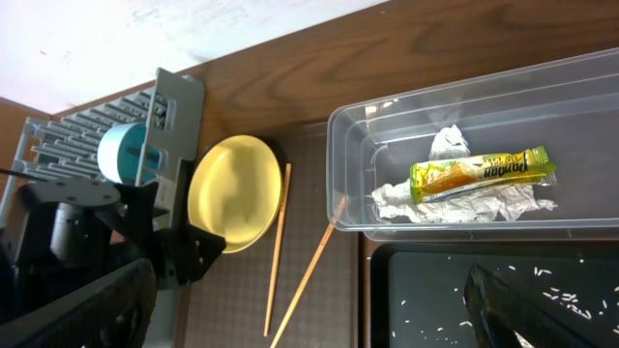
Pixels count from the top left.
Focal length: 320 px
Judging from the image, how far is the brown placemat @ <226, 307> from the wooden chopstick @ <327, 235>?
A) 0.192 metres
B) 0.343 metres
A
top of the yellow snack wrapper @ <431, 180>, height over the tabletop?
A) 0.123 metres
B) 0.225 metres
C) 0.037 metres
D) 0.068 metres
C
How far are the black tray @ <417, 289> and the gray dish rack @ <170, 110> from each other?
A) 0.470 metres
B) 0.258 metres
A
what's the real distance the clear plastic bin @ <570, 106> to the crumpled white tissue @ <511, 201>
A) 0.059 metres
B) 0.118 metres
B
